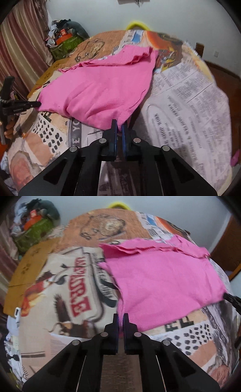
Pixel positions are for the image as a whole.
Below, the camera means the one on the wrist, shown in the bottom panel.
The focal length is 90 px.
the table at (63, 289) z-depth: 164 mm
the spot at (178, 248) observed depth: 207 mm
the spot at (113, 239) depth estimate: 326 mm
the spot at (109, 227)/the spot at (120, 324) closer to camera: the spot at (120, 324)
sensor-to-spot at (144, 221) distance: 378 mm
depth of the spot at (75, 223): 358 mm
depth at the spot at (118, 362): 101 mm
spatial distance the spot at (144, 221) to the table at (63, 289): 500 mm
